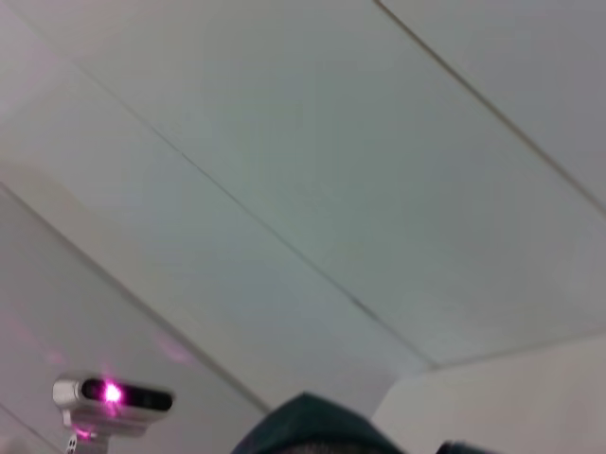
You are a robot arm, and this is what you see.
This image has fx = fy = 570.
[request] What margin of depth does the spot at pixel (343, 90) have over the spot at pixel (469, 18)? Answer in a sentence.
[reply] It's 9.5 cm farther away.
[request] What margin of depth does the spot at pixel (9, 415) have over the spot at pixel (479, 385)? Answer in a sentence.
[reply] It's 59.3 cm farther away.
[request] What margin of depth does the spot at pixel (59, 256) have over the spot at pixel (236, 203)? Answer in a sentence.
[reply] It's 61.6 cm farther away.
[request] Let me check the distance from the spot at pixel (9, 415) to the spot at pixel (469, 18). Tell me briefly.
[reply] Estimated: 125.7 cm.
